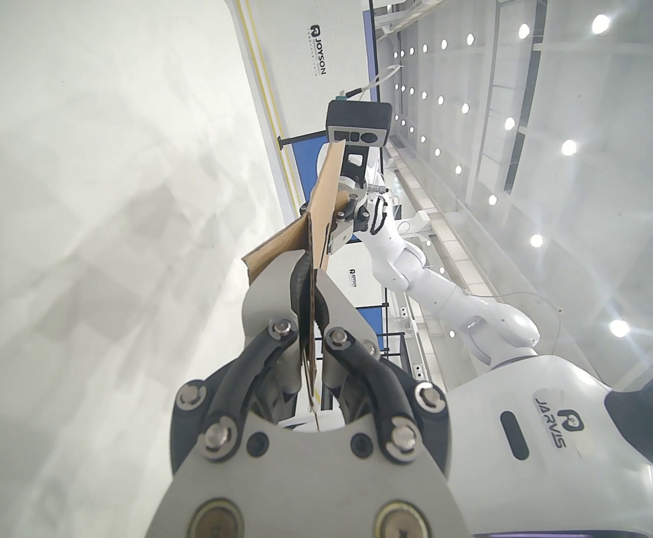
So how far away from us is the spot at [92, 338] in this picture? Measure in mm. 157 millimetres.
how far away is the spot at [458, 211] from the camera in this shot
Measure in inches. About 226.7 inches.
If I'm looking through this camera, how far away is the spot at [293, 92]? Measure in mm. Roughly 2450 millimetres from the viewpoint.
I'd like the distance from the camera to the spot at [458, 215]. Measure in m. That's 5.726 metres.
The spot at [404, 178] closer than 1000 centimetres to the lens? Yes
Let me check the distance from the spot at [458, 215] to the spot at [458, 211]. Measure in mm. My estimate is 112 millimetres.
